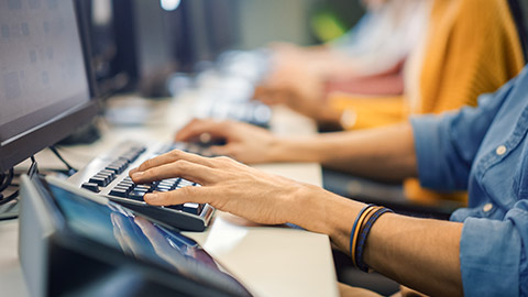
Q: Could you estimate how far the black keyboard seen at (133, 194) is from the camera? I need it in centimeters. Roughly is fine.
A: Approximately 86 centimeters.
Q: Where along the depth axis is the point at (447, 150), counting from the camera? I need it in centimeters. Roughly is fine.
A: Estimated at 114 centimeters.
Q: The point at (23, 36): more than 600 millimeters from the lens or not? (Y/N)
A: Y
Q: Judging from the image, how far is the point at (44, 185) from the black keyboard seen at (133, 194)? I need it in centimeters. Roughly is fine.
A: I'd say 12 centimeters.
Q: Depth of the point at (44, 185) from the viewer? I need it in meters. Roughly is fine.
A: The depth is 0.77 meters.
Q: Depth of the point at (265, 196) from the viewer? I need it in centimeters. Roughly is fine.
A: Somewhere near 87 centimeters.
